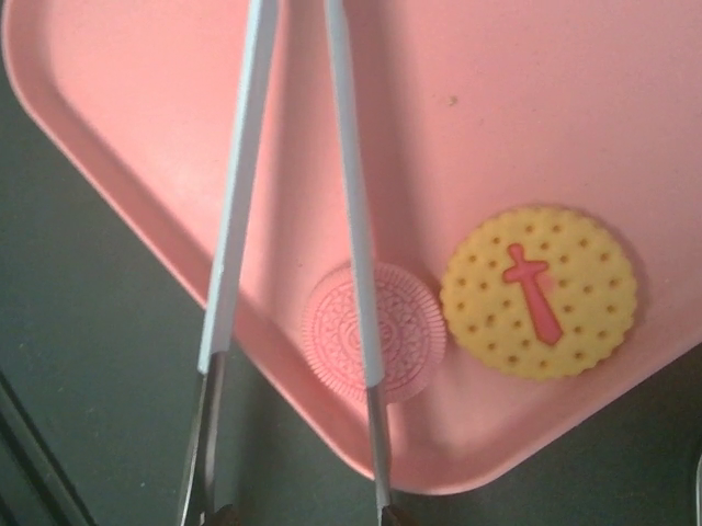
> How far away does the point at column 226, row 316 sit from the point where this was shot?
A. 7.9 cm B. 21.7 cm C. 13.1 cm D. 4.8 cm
C.
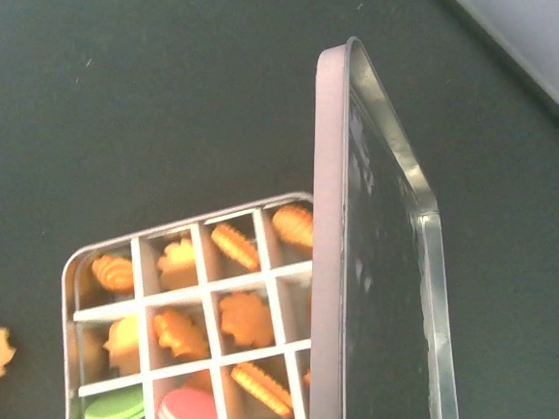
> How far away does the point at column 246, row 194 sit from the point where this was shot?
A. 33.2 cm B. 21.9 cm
A.
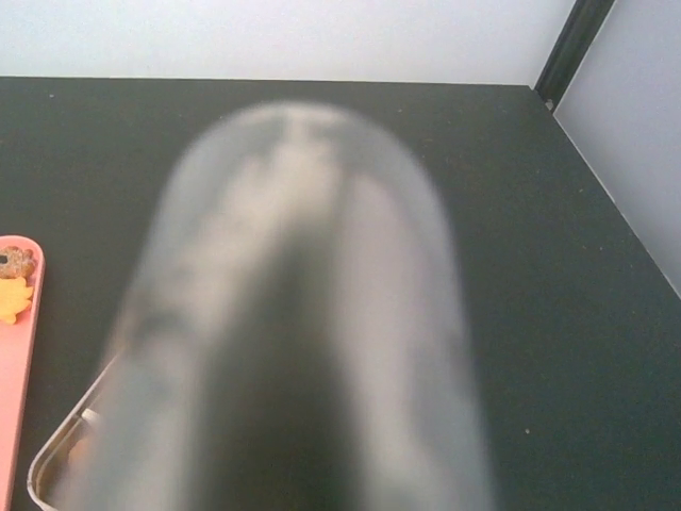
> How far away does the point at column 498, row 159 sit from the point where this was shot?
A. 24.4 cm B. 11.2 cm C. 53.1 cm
C.
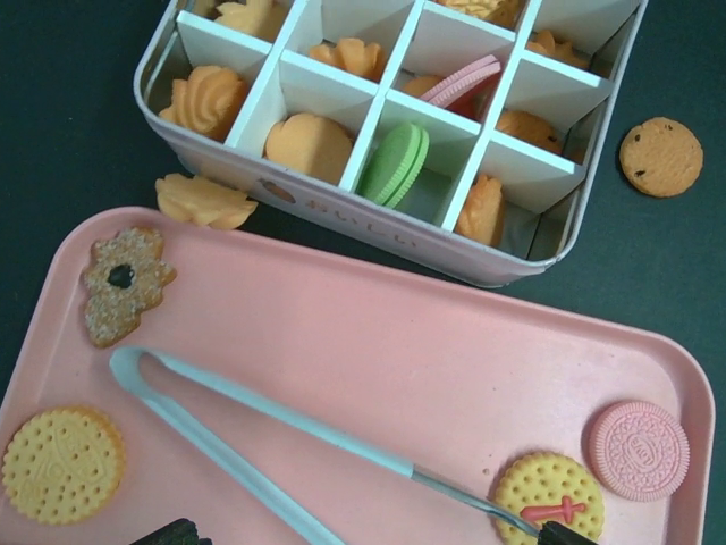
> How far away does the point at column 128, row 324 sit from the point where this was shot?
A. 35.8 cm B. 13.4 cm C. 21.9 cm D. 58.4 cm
C.
